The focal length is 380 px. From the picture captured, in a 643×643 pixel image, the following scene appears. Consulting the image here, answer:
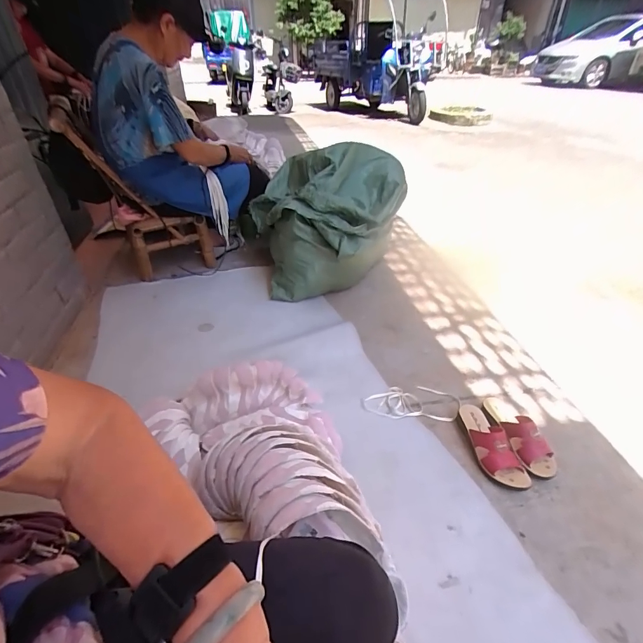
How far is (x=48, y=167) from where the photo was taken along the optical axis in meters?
1.30

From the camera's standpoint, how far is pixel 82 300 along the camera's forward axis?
135.0cm

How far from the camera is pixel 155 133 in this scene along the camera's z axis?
119.1cm

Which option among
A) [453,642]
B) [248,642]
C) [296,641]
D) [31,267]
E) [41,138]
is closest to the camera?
[248,642]

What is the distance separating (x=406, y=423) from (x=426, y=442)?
0.232 ft

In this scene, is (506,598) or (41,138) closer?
(506,598)

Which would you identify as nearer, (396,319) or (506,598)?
(506,598)

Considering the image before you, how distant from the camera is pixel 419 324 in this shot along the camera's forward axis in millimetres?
1318

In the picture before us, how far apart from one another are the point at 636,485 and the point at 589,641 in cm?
38.7

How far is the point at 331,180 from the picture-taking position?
133.0 cm

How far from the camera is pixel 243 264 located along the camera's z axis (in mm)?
1607

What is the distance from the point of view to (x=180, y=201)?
4.300 ft

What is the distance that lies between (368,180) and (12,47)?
127.4 cm

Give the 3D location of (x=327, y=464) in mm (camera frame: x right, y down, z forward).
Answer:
(9, 225, 591)

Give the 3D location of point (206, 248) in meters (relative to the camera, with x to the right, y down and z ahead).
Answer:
(-0.456, -0.292, 1.498)

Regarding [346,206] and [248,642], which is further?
[346,206]

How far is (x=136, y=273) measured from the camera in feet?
5.03

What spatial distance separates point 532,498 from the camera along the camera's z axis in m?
0.81

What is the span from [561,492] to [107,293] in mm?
1515

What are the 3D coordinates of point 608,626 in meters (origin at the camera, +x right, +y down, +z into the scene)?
(0.487, 0.517, 0.640)

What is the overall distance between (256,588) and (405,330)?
1.11 m

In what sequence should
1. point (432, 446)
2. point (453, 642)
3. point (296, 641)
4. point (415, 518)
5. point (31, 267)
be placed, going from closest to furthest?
point (296, 641)
point (453, 642)
point (415, 518)
point (432, 446)
point (31, 267)

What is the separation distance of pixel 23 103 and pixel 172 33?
0.65m
